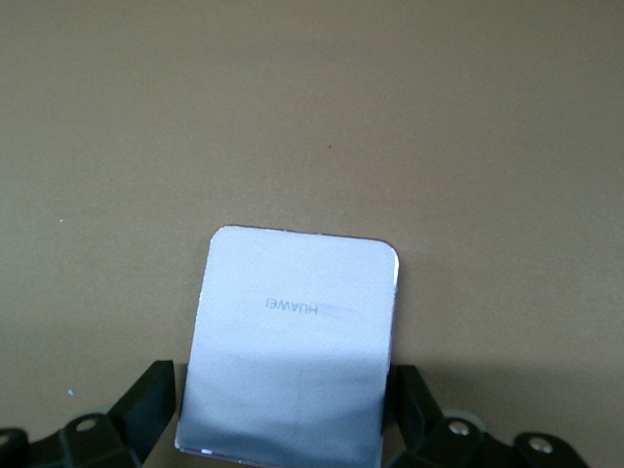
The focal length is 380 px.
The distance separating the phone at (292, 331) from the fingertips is 3.2 cm.
